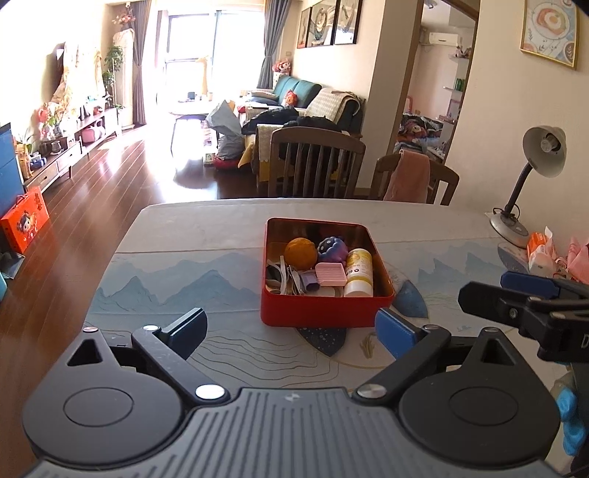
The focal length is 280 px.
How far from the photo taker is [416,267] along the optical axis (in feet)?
1.691

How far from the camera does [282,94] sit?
3.425m

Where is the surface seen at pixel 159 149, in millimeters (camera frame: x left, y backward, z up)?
(1662, -3053, 1215)

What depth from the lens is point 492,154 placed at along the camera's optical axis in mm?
916

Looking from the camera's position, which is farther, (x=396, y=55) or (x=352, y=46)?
(x=352, y=46)

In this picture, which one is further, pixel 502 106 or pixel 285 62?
pixel 285 62

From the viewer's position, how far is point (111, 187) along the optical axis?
2176mm

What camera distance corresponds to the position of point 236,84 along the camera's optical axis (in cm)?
409.0

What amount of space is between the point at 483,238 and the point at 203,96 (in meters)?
4.038

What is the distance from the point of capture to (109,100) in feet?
10.028

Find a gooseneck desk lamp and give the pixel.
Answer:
(545, 156)

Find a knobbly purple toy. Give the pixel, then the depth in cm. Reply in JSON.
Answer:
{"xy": [332, 249], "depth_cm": 44.1}

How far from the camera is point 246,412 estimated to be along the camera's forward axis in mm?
53

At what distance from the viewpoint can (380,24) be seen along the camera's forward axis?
150.4cm

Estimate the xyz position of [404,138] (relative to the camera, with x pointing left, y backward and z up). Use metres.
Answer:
(-1.476, -3.194, 1.394)

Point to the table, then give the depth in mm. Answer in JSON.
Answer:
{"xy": [177, 235], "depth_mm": 505}

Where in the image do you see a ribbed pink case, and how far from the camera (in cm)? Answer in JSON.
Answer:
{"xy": [331, 274], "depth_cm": 41.0}

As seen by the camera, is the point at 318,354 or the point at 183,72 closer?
the point at 318,354

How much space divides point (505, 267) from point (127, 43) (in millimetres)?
4911

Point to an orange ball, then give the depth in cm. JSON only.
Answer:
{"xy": [302, 254], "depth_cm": 42.9}

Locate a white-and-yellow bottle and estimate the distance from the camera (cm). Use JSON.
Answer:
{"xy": [359, 272], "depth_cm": 40.1}

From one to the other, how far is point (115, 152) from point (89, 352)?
3.804 metres

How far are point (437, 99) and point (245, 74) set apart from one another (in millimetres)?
3291
